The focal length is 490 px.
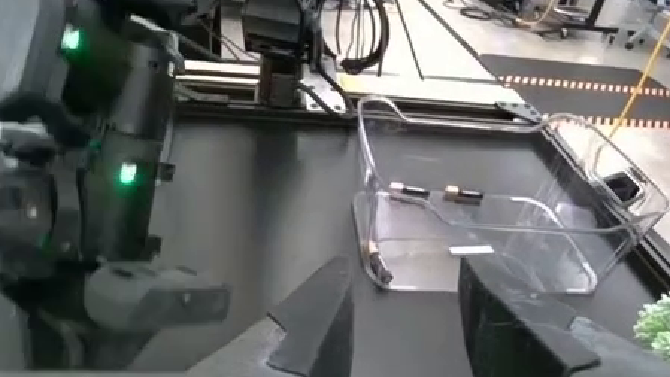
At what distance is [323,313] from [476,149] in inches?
23.92

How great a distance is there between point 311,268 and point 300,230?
0.177 ft

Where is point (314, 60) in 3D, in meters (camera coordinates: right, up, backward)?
(-0.025, 0.160, -0.612)

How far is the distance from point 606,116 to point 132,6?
11.590 ft

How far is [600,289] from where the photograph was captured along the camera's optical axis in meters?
0.455

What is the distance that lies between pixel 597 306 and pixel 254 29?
0.460 m

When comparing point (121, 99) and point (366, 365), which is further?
point (366, 365)

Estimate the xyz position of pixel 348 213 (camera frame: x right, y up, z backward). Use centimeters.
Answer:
(1.5, -2.6, -50.2)

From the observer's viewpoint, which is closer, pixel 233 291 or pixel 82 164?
pixel 82 164

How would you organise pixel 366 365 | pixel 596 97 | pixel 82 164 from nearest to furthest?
pixel 82 164
pixel 366 365
pixel 596 97

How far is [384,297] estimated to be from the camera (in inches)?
16.22

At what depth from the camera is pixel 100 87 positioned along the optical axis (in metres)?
0.219

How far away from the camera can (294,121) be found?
2.109 feet

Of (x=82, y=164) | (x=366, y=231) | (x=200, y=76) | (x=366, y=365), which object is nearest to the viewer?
(x=82, y=164)

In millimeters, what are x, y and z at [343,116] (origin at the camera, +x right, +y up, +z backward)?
(13, 95, -647)

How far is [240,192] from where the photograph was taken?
507mm

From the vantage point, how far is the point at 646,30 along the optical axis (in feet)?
15.320

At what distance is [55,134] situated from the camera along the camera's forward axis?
215 mm

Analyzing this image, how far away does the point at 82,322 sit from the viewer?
227 mm

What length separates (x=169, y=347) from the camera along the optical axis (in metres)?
0.346

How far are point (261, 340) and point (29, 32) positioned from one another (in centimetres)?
16.4

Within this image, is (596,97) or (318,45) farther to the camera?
(596,97)

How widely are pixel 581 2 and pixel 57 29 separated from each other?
18.333 ft
